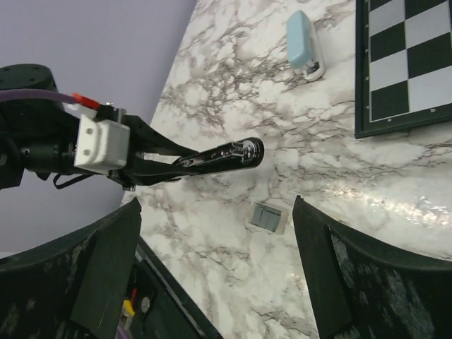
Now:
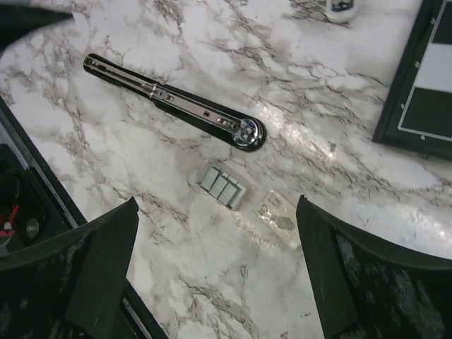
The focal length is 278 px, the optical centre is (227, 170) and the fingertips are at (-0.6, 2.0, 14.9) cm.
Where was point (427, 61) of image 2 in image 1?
[372, 73]
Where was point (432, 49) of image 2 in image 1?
[373, 65]
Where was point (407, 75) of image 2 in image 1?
[363, 87]
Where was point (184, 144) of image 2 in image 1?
[238, 200]
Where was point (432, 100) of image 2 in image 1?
[386, 94]
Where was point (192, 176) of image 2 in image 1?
[246, 221]
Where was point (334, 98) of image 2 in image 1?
[328, 125]
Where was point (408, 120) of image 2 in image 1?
[375, 114]
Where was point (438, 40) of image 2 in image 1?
[374, 59]
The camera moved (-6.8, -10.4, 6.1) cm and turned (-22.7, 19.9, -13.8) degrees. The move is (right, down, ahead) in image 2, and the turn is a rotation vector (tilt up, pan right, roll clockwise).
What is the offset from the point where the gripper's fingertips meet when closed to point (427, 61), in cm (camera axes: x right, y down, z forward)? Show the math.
Match in image 1: (372, 73)
Lens distortion: small
Without the rotation = (372, 73) rotated by (22.7, -19.9, 13.8) degrees = (315, -20)
Parallax in x = 315 − 427 = -112 px
Pixels from centre = 315 − 227 = 88 px
Depth = (focal length × move right − pixels from centre × move ahead) / parallax = (278 × (-6.8) − 88 × 6.1) / (-112) = (-1890.4 − 536.8) / (-112) = -2427.2 / (-112) = 21.7 cm
Right of the camera ≈ 15.8 cm
Down from the camera ≈ -8.7 cm
Offset = (right, down, depth) − fingertips = (15.8, -8.7, 21.7) − (-0.6, 2.0, 14.9) = (16.4, -10.7, 6.8) cm
Between the fingers? no
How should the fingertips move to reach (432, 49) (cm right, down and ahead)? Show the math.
Match in image 1: (373, 65)
Lens distortion: small
Without the rotation = (373, 65) rotated by (22.7, -19.9, 13.8) degrees = (319, -29)
Parallax in x = 319 − 432 = -113 px
Pixels from centre = 319 − 227 = 92 px
Depth = (focal length × move right − pixels from centre × move ahead) / parallax = (278 × (-6.8) − 92 × 6.1) / (-113) = (-1890.4 − 561.2) / (-113) = -2451.6 / (-113) = 21.7 cm
Right of the camera ≈ 16.2 cm
Down from the camera ≈ -9.6 cm
Offset = (right, down, depth) − fingertips = (16.2, -9.6, 21.7) − (-0.6, 2.0, 14.9) = (16.8, -11.6, 6.8) cm
Between the fingers? no
